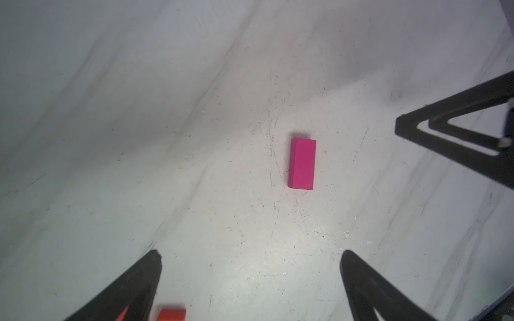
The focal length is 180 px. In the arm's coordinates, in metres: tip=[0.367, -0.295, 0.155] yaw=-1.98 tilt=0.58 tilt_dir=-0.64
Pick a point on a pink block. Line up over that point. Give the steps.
Pink block: pixel (302, 158)
Spot straight below the gripper: (236, 211)
Gap right in the image ≈ 0.081 m
Gap up in the image ≈ 0.062 m
Image right, in the arm's axes = (cos(yaw), sin(yaw)) = (cos(-1.98), sin(-1.98)) = (-0.398, -0.917)
Image up, in the arm's axes = (-sin(yaw), cos(yaw)) = (0.917, -0.398)
Move = gap right × image right + gap up × image up = 0.081 × (-0.398, -0.917) + 0.062 × (0.917, -0.398) = (0.025, -0.099) m
Target = tip + move = (0.367, -0.295) + (0.025, -0.099) = (0.392, -0.394) m
Length of the move = √(0.025² + (-0.099)²) = 0.102 m
Lined up already (within 0.02 m)? 0.102 ≥ 0.02, so no
